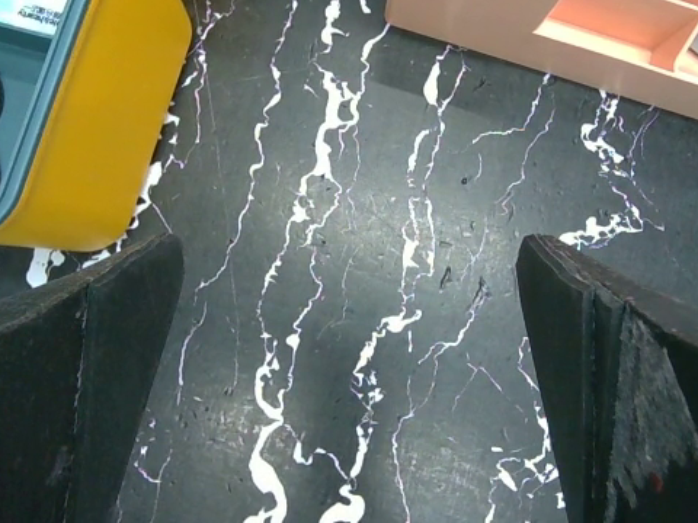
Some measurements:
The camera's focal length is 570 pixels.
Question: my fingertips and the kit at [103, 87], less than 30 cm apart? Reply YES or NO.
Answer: YES

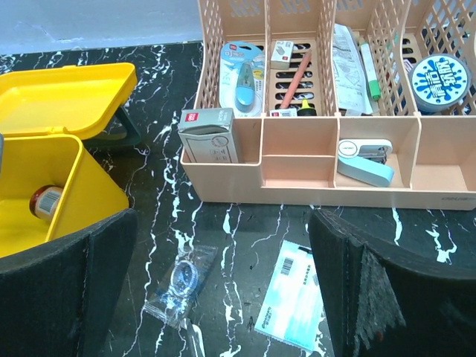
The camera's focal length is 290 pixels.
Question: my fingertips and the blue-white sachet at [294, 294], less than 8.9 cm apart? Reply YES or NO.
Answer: NO

